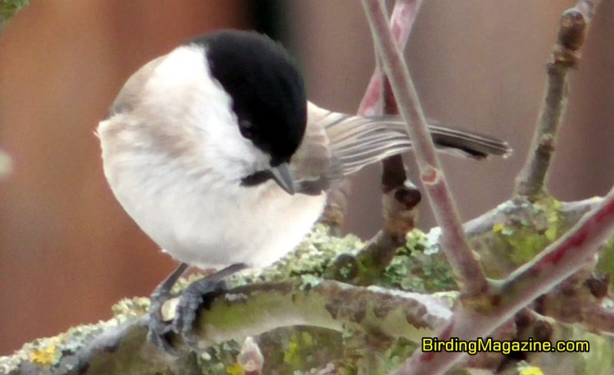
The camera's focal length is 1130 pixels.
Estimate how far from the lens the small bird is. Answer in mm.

266

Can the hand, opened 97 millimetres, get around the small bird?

Yes

